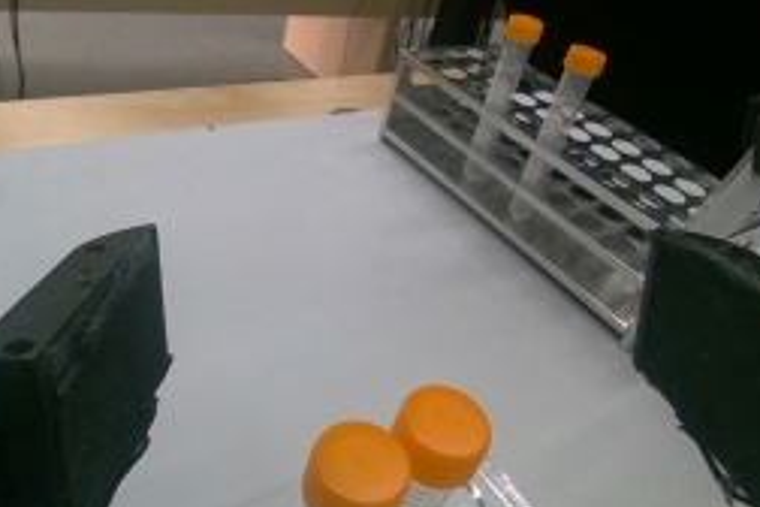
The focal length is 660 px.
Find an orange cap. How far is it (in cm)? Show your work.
Location: (444, 427)
Edges: (418, 481), (462, 392)
Size in the image = √((462 - 418)² + (481 - 392)²) = 99 px
Actual size ≈ 2.2 cm
Depth = focal length · actual size / size in the image = 660 · 2.2 / 99 = 14.7 cm
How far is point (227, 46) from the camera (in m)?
2.39
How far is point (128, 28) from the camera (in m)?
2.32
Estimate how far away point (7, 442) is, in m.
0.07
